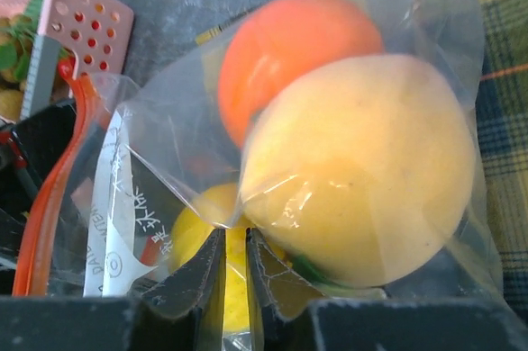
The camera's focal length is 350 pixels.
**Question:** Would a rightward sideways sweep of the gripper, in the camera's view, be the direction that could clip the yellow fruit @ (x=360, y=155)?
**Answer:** yes

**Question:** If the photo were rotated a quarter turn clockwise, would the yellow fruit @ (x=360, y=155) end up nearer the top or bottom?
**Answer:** bottom

